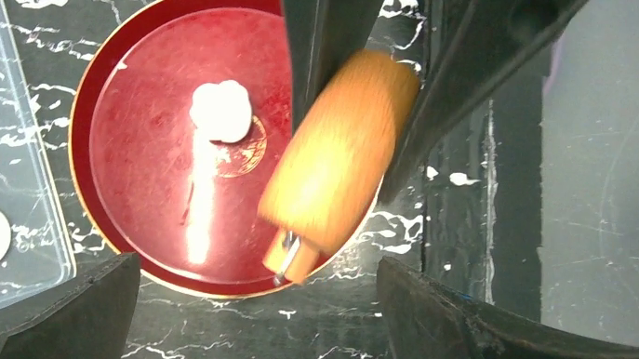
**In order to align with the rolling pin at (320, 191), should the arm translate left or right? Tell me briefly.**
Should be right.

